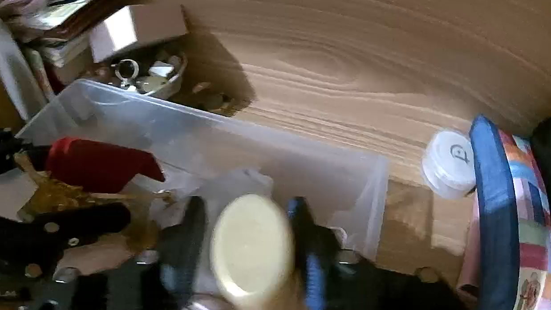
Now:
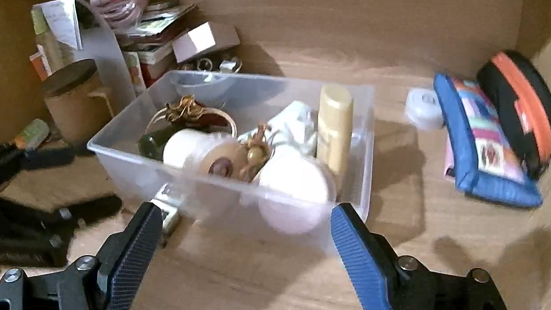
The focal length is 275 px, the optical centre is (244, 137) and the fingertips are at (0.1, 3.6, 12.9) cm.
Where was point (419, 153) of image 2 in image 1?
[428, 243]
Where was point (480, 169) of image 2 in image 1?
out of view
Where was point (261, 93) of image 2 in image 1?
[193, 132]
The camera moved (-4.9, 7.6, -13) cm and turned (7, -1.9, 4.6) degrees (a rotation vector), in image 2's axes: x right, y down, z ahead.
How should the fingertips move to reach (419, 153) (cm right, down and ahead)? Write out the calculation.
Match in image 1: (428, 243)
Lens distortion: too large to triangulate
Depth by eye ≈ 28.9 cm
Right of the camera ≈ 21.5 cm
Down from the camera ≈ 2.0 cm
From the fingertips = (right, down, depth) - fingertips = (21.5, 2.0, 28.9) - (0.1, 3.6, 12.9) = (21.4, -1.6, 16.0) cm
If I closed now, would that point be between the fingertips? no
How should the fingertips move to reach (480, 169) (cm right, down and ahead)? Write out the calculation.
Match in image 1: out of view, so can't triangulate
Depth by eye ≈ 18.6 cm
Right of the camera ≈ 22.1 cm
Down from the camera ≈ 2.9 cm
From the fingertips = (right, down, depth) - fingertips = (22.1, 2.9, 18.6) - (0.1, 3.6, 12.9) = (22.0, -0.7, 5.7) cm
If I closed now, would that point be between the fingertips? no
